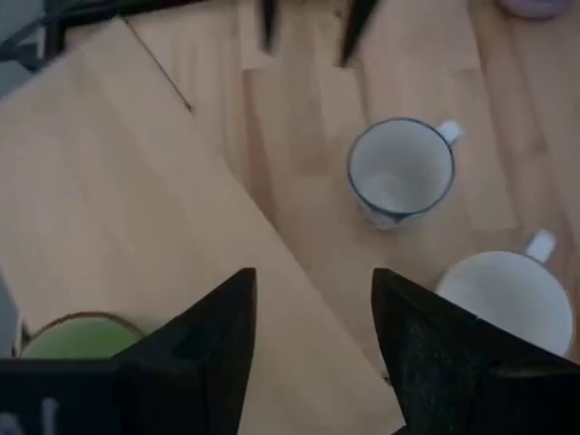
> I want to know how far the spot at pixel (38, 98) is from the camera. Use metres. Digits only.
0.333
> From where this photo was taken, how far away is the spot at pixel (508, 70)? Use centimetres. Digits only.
44.1
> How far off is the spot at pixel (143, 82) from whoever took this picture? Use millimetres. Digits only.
324
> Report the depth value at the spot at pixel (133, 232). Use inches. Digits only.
11.3
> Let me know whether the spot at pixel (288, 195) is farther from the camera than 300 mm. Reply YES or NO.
YES
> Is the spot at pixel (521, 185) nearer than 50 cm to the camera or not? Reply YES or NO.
YES
